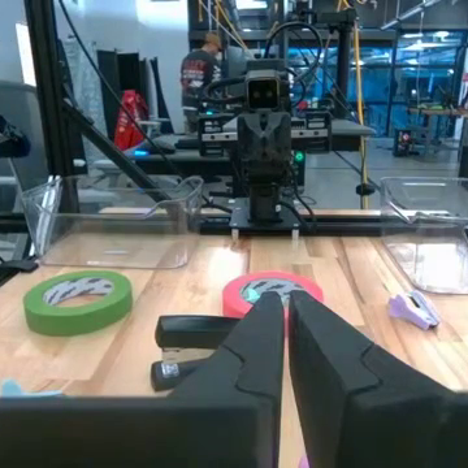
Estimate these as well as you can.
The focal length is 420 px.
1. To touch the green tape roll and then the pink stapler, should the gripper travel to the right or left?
Right
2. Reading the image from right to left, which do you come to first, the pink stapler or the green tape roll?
The pink stapler
